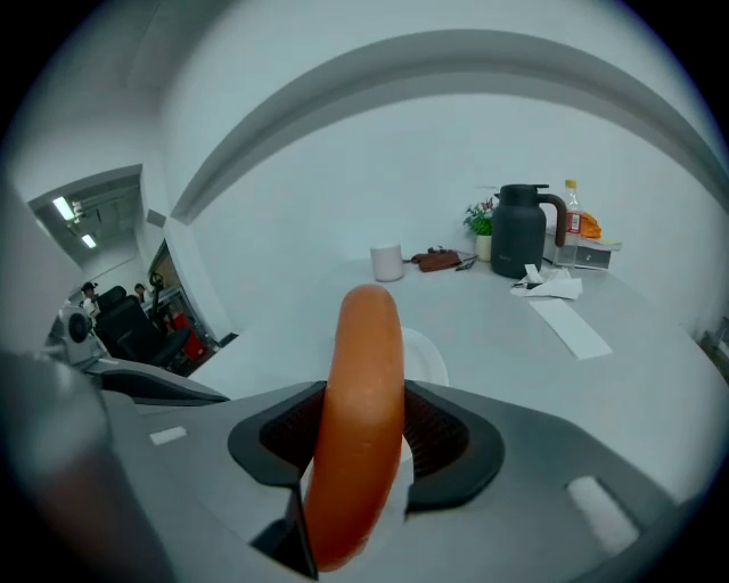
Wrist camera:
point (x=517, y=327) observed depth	205mm
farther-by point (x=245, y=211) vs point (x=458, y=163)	364mm
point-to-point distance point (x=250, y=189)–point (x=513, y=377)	1157mm
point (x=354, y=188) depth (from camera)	583mm
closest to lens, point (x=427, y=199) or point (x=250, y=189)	Point (x=427, y=199)
